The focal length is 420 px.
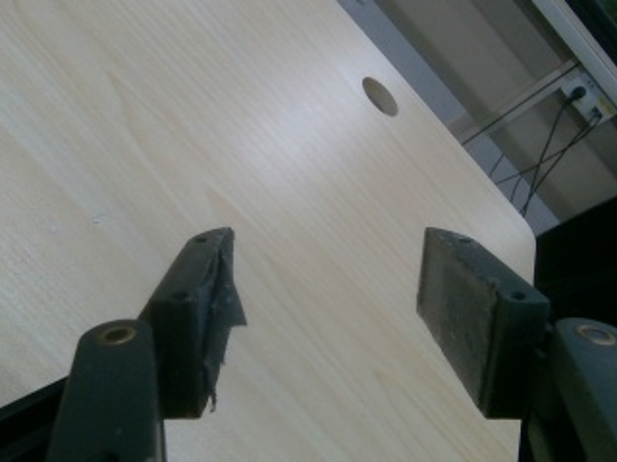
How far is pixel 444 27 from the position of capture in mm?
1547

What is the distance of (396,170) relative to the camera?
39.0 cm

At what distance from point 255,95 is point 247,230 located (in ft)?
0.389

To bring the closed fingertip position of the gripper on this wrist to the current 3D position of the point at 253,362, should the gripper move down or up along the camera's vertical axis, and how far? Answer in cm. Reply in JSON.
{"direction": "down", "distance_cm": 5.8}

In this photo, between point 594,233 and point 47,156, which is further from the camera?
point 594,233

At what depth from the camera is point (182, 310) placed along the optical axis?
0.229 ft

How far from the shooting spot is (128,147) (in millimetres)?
219

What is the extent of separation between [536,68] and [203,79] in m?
1.590

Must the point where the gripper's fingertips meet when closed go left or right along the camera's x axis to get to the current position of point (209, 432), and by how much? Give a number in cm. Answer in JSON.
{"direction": "left", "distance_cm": 4.7}

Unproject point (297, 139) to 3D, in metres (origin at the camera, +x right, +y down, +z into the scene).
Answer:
(-0.008, -0.069, 0.317)

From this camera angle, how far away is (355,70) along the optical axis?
1.424 ft

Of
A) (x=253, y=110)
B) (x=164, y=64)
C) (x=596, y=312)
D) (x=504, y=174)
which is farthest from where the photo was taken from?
(x=504, y=174)

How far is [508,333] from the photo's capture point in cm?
7.3

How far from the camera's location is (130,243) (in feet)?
0.640

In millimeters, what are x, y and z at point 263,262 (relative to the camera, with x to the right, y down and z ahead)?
(-26, 18, 242)

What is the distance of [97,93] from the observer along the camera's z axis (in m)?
0.222

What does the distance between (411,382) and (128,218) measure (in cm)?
20.1

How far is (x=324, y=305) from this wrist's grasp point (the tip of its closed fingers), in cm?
15.0

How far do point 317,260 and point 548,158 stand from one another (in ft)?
5.488

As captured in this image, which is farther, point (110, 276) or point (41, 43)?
point (41, 43)

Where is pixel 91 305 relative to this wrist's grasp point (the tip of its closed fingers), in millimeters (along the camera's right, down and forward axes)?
(-95, 23, 60)

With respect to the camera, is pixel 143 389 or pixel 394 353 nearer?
pixel 143 389

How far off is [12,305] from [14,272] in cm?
1.4

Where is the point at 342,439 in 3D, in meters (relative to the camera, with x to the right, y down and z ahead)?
(0.018, 0.111, 0.222)

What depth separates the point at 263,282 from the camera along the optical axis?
0.235 m

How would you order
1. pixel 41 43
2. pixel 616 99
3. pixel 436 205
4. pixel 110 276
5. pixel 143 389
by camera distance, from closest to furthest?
pixel 143 389 → pixel 110 276 → pixel 41 43 → pixel 436 205 → pixel 616 99

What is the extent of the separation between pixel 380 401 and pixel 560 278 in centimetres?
139.1
